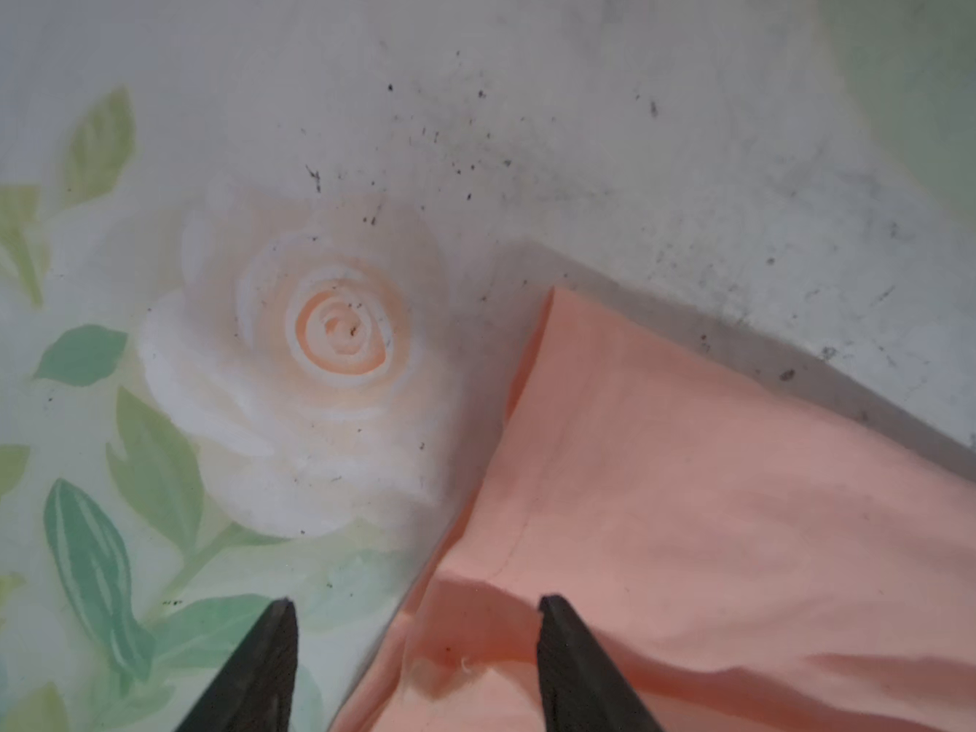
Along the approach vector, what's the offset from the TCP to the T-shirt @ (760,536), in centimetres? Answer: About 4.1cm along the axis.
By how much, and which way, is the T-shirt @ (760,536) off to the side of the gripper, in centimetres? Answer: 9.8cm right, more or less.
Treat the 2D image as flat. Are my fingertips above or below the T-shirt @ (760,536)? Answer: The fingertips appear below the T-shirt @ (760,536) in the 2D image.
